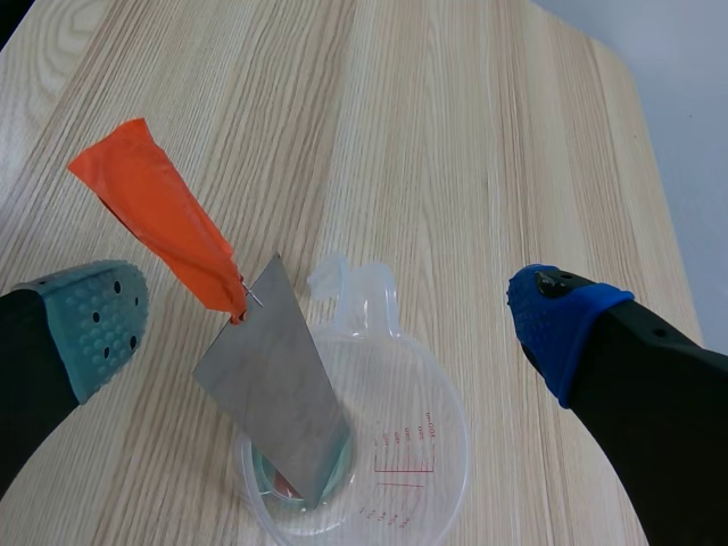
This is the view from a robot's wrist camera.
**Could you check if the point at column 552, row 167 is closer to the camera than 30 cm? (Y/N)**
N

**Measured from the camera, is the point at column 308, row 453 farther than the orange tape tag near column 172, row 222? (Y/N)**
Y

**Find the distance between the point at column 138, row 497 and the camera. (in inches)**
~7.9 in

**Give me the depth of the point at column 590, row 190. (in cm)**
~44.7 cm

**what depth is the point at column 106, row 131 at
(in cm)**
~26.3 cm

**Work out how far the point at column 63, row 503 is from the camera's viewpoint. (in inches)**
~7.5 in

